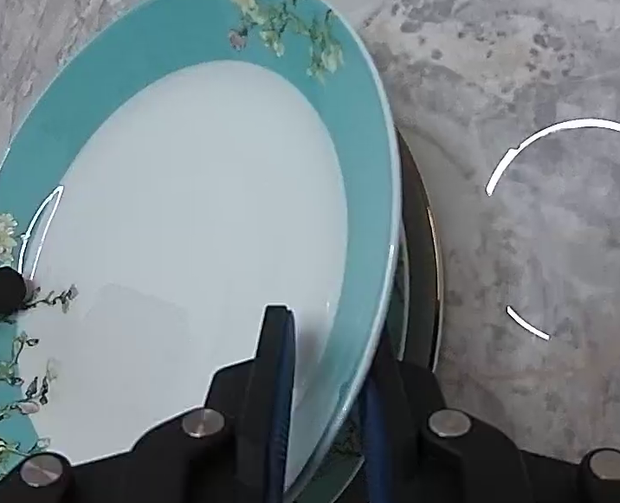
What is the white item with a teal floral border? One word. Plate
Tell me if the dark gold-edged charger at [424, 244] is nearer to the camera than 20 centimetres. Yes
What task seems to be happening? Lifting or stacking dishes
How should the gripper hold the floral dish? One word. Gently
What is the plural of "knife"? The plural of "knife" is "knives".
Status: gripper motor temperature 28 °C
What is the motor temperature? The gripper motor temperature is 28 °C.
